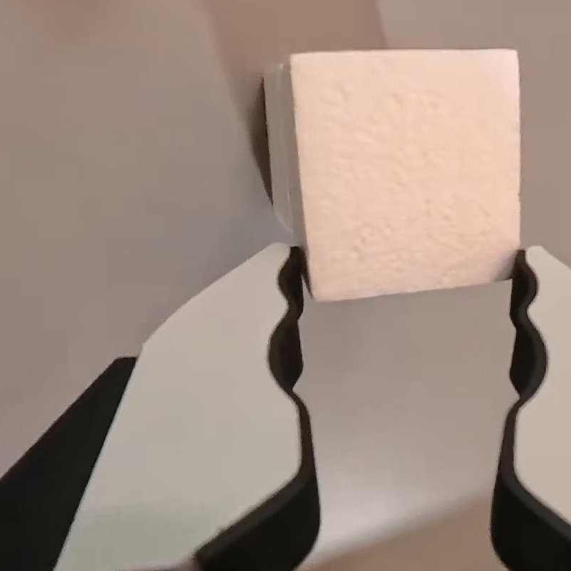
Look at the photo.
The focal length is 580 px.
In this image, the depth of the spot at column 193, row 49 is roughly 20.3 centimeters.
Out of the spot at column 478, row 358 and the spot at column 399, row 130, the one further from the camera is the spot at column 478, row 358.
Going straight from the spot at column 208, row 494 to the spot at column 478, row 358 covers 20.4 centimeters.
The vector from the spot at column 193, row 49 to the spot at column 140, row 194 has a length of 5.2 centimeters.
A straight line from the spot at column 357, row 153 to the spot at column 230, row 27 would be 11.1 centimeters long.
The z-distance from the camera to the spot at column 230, row 27 is 20.3 centimeters.
